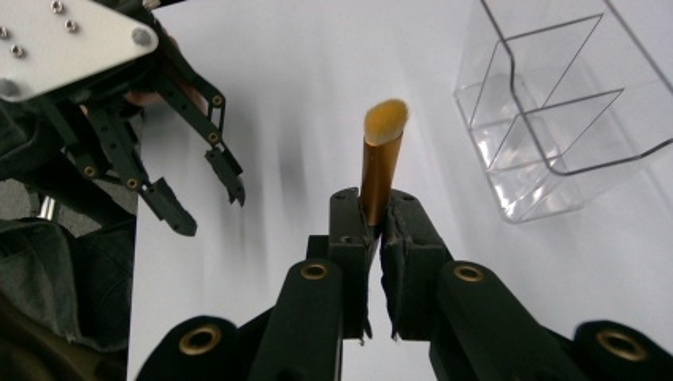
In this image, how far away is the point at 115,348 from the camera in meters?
0.320

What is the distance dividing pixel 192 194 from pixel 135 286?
8.7 cm

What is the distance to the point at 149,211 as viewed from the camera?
0.988 feet

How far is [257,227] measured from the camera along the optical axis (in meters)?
0.281

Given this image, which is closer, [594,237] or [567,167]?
[594,237]

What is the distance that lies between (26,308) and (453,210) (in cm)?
40.4

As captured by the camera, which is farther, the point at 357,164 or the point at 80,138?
the point at 357,164

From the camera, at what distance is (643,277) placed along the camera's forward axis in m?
0.224

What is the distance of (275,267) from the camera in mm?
266

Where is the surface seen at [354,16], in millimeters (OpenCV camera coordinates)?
(20, -179, 350)

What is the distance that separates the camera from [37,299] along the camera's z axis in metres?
0.333

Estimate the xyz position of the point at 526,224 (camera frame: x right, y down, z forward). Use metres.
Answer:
(0.138, 0.024, 0.248)

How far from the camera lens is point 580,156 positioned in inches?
9.54

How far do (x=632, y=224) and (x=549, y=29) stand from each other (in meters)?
0.148

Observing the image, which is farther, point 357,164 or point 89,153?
point 357,164

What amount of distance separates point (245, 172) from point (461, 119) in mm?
190

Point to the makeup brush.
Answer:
(381, 156)

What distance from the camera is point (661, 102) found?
0.171 m
